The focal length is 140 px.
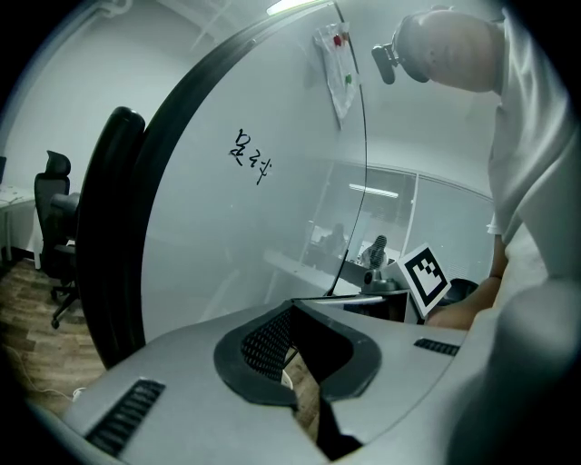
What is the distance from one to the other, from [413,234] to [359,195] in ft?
3.662

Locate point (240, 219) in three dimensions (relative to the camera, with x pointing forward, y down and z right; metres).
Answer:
(0.121, -0.013, -0.046)

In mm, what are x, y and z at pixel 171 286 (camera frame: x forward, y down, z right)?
(79, 39, -89)

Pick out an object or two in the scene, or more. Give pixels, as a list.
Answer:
- office chair (54, 228)

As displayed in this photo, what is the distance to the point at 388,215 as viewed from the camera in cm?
149.8

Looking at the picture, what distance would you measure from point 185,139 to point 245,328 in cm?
11.5

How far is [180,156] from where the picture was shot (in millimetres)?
64

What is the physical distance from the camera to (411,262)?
0.122 metres

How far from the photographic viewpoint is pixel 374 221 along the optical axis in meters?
1.591

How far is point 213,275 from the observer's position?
0.112 meters

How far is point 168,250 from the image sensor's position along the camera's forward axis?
0.243 ft

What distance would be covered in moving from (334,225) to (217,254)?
400mm

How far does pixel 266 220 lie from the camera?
153mm

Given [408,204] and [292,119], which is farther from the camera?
[408,204]

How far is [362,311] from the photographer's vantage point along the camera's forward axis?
11.9cm

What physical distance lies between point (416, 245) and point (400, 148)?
4.462ft

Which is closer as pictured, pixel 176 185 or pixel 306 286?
pixel 176 185

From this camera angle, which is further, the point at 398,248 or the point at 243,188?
the point at 398,248
